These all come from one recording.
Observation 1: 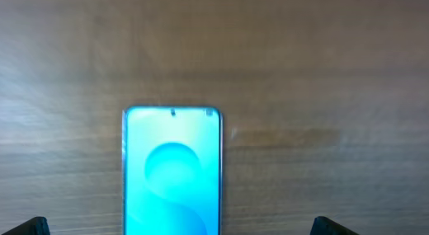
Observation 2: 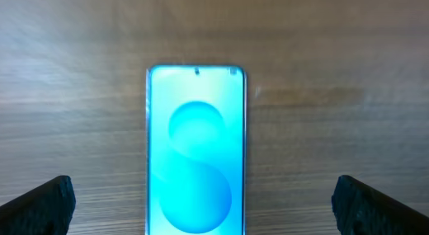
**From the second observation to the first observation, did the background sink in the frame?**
yes

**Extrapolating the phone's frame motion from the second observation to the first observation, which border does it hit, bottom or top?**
bottom

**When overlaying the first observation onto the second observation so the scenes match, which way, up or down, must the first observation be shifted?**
up

